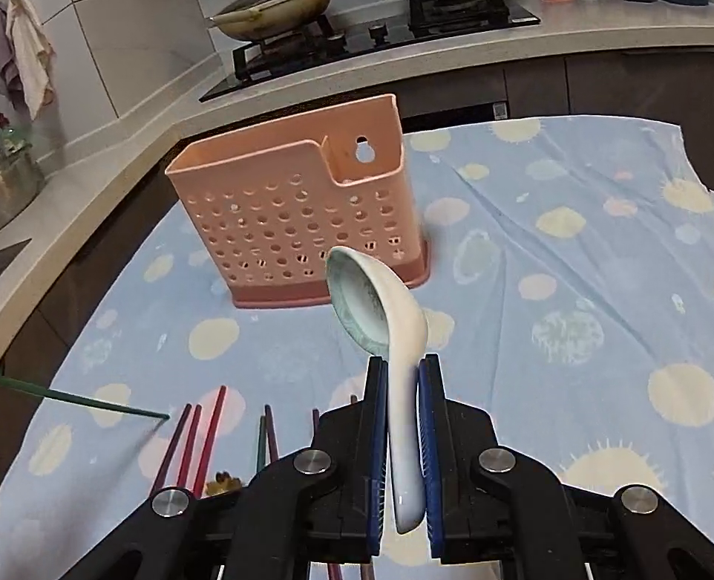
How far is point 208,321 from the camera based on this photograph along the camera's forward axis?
1.376 ft

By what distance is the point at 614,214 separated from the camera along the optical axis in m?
0.368

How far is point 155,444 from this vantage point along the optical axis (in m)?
0.324

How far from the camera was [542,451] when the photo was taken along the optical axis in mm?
239

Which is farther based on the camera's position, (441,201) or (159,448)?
(441,201)

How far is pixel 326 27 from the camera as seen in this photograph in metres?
1.078

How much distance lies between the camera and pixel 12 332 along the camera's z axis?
48.3 cm

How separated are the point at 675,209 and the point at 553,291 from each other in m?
0.166

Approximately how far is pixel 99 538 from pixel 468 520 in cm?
32.8

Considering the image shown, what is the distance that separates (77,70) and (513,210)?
97.2cm

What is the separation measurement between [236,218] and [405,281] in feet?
0.480

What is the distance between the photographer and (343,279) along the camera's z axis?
16.4 centimetres

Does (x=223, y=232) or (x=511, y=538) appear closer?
(x=511, y=538)

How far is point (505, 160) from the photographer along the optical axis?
1.588ft

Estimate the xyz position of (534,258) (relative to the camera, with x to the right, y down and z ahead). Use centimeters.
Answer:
(14.5, -2.5, 36.0)

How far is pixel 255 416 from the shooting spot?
12.59 inches

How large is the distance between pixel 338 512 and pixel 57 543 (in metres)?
0.352

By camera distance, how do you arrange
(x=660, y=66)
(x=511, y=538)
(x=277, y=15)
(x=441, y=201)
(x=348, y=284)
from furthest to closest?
(x=277, y=15), (x=660, y=66), (x=441, y=201), (x=348, y=284), (x=511, y=538)

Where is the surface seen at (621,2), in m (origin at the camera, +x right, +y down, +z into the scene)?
(0.614, -0.679, 0.801)

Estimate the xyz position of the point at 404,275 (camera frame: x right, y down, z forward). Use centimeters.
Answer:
(3.9, -1.1, 37.6)

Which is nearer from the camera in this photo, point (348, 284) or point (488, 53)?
point (348, 284)

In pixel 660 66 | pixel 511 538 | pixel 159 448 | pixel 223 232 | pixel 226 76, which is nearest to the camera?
pixel 511 538
